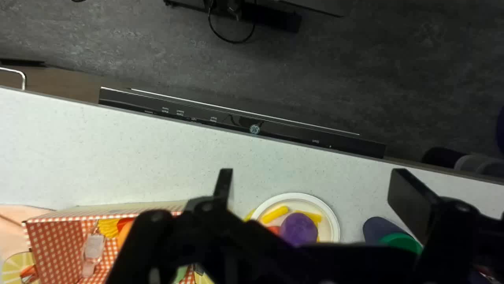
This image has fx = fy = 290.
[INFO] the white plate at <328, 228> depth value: 55.2cm
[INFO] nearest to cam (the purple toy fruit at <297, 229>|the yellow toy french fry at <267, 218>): The purple toy fruit
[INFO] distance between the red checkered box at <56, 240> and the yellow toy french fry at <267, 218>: 37.3cm
